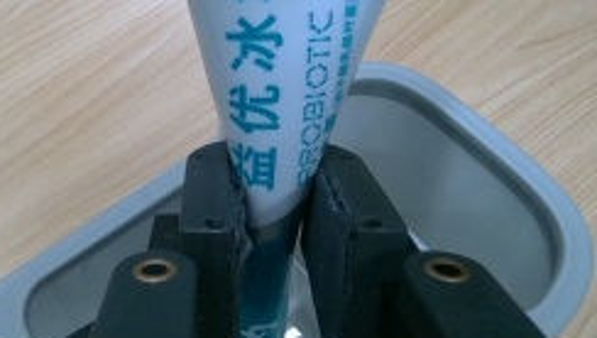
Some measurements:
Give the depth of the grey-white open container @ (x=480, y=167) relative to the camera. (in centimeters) Estimated at 13.7 centimeters.
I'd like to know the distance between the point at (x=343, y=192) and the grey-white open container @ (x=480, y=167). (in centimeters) I get 6.1 centimeters.
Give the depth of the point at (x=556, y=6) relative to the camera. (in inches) 12.6 inches from the camera.
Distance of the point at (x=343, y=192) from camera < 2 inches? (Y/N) N
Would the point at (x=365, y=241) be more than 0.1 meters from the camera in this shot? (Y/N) N
